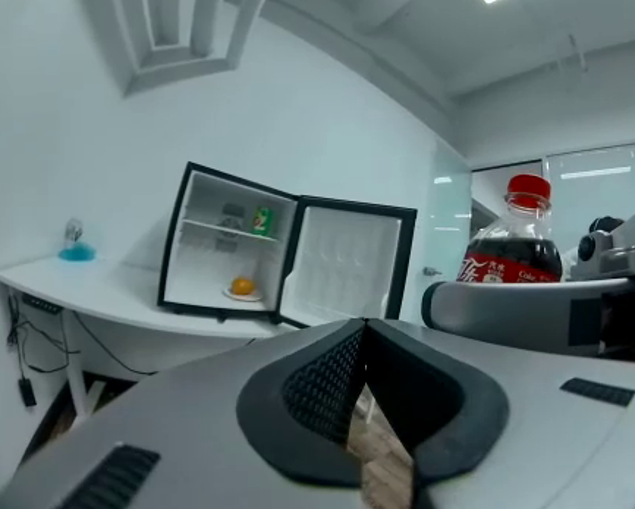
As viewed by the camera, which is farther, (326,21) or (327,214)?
(326,21)

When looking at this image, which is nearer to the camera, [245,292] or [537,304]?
[537,304]

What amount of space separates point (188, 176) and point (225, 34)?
1.165m

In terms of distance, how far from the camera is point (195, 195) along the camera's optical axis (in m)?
0.843

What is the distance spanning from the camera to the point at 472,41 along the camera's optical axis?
1.285m

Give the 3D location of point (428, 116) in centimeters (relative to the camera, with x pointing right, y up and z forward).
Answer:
(118.4, 149.2, 189.3)

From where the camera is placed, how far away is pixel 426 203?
1870 mm

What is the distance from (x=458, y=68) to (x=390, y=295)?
9.749 ft

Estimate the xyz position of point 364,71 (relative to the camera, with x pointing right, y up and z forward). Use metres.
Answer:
(0.345, 1.576, 1.471)

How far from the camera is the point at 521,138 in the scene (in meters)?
1.525

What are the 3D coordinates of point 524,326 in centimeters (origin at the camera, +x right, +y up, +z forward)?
(7.3, -3.1, 6.0)

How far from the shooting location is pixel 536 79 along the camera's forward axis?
48.49 inches

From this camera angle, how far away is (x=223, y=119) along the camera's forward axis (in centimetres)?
107.8

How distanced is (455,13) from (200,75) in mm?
2357

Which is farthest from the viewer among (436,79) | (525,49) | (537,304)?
(436,79)

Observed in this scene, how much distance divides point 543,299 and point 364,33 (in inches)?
100.27

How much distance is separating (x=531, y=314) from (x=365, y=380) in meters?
0.085

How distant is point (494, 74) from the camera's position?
146.6cm

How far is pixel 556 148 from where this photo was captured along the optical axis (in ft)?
4.000

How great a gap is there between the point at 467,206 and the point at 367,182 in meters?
1.579

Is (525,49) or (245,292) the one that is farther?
(525,49)

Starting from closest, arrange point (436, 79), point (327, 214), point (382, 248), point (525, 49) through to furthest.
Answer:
point (382, 248) → point (327, 214) → point (525, 49) → point (436, 79)

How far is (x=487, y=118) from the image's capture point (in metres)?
1.835
